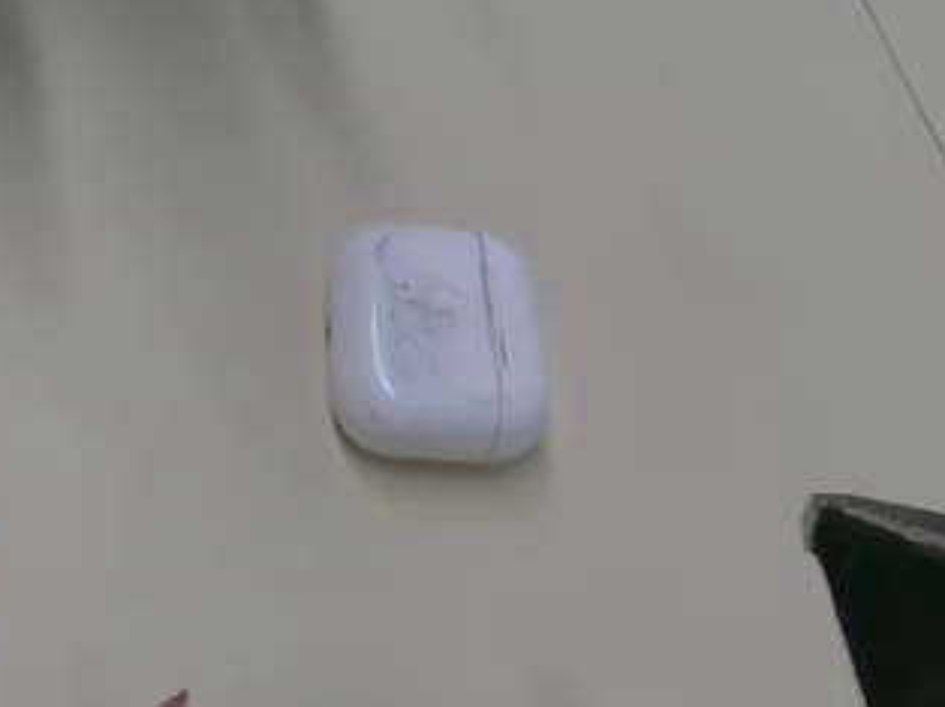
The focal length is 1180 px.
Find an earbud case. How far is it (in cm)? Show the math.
Location: (440, 341)
Endpoints: (326, 345), (546, 345)
Size in the image = 546 - 326 = 220 px
Physical size ≈ 4.5 cm
Distance from the camera = focal length * physical size / size in the image = 1180 * 4.5 / 220 = 24.1 cm
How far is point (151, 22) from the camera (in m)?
0.276
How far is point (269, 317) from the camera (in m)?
0.246
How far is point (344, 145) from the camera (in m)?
0.272
